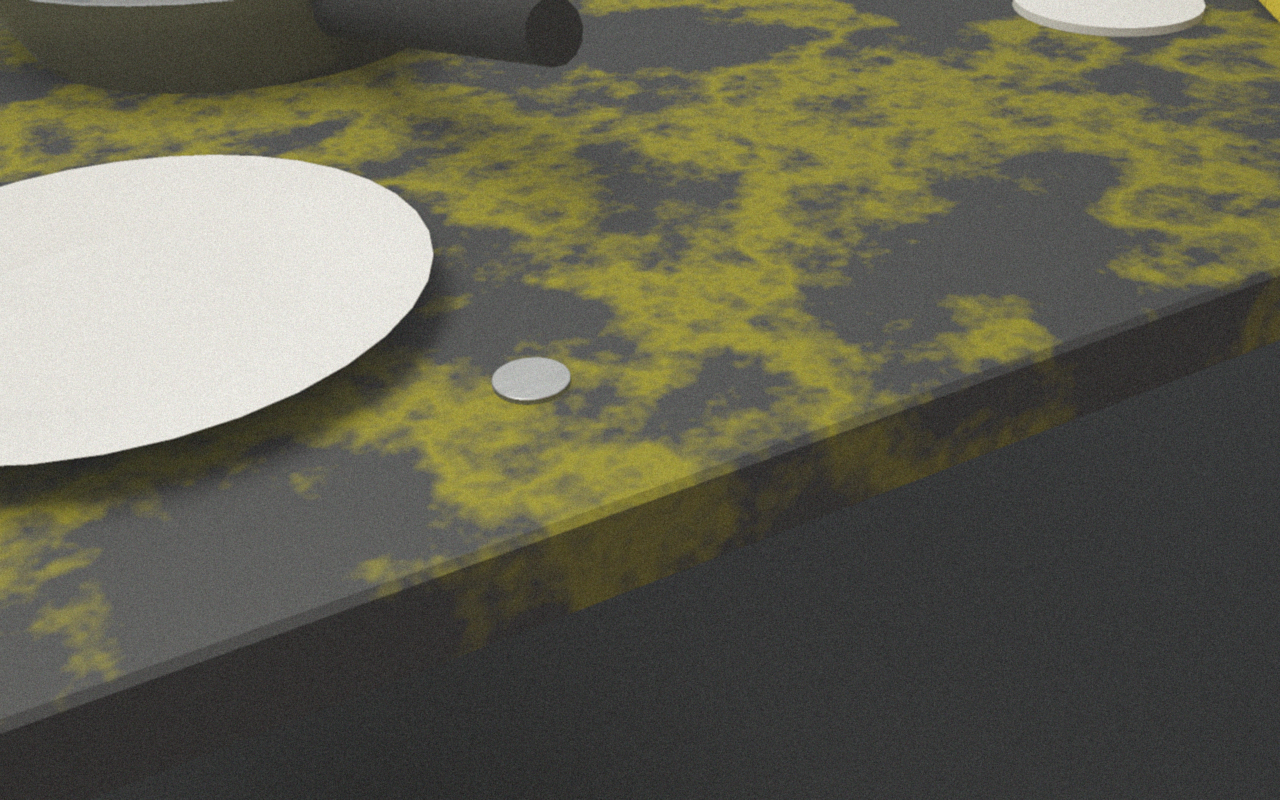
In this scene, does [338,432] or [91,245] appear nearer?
[338,432]

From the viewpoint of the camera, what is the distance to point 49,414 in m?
0.357

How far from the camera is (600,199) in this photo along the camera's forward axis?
477mm

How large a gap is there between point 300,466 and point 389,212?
122mm

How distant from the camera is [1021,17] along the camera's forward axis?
2.085 feet

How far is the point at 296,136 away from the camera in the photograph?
535 mm

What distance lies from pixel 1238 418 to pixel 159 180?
1.776m

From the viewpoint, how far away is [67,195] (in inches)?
18.20

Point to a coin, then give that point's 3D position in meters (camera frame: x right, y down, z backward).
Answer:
(531, 381), at (-0.030, -0.005, -0.373)

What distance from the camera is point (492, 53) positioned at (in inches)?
17.69

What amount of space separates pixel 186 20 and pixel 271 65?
0.137ft

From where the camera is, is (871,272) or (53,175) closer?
(871,272)

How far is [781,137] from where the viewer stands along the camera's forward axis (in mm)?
520

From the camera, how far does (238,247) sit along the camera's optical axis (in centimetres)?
44.4

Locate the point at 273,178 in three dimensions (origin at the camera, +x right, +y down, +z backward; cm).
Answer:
(-12.7, -7.7, -46.8)

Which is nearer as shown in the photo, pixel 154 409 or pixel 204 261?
pixel 154 409

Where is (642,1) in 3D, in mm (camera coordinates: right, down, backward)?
(1, -199, -674)

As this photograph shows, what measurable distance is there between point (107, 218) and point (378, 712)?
43.88 inches
